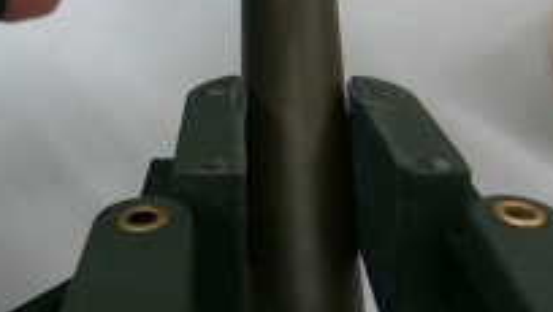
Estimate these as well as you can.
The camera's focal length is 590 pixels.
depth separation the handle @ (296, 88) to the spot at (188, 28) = 7.2 inches
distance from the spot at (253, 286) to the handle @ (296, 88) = 1.2 inches
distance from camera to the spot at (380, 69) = 9.4 inches
